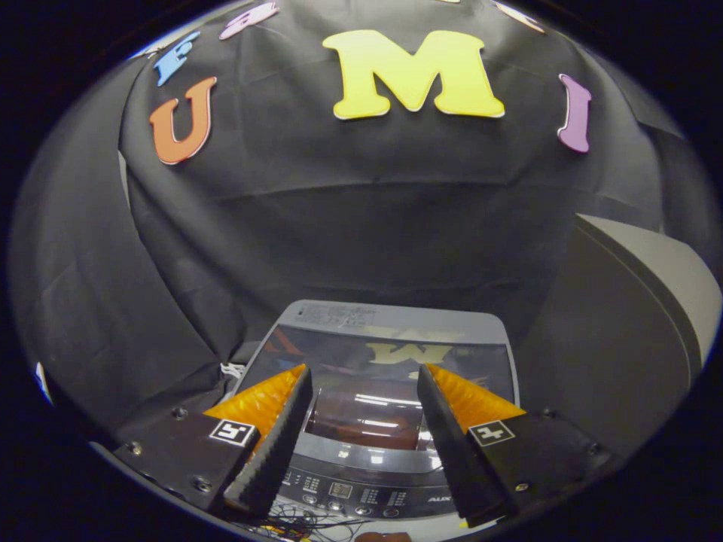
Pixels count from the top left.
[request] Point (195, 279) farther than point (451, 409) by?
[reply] Around 69.2 centimetres.
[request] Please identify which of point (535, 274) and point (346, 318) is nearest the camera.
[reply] Point (346, 318).
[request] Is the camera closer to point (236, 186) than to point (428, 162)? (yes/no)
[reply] No.
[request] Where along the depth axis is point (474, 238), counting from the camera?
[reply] Around 54.3 centimetres.
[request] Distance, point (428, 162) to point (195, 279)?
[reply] Around 90.1 centimetres.
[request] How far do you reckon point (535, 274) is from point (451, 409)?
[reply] Around 66.4 centimetres.
